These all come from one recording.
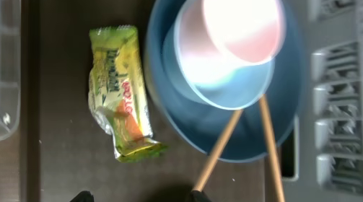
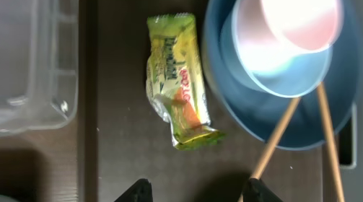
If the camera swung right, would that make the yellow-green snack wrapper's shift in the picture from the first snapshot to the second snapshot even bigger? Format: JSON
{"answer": "no"}

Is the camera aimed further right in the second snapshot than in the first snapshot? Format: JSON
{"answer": "no"}

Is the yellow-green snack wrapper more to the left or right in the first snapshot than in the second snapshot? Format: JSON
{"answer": "left"}

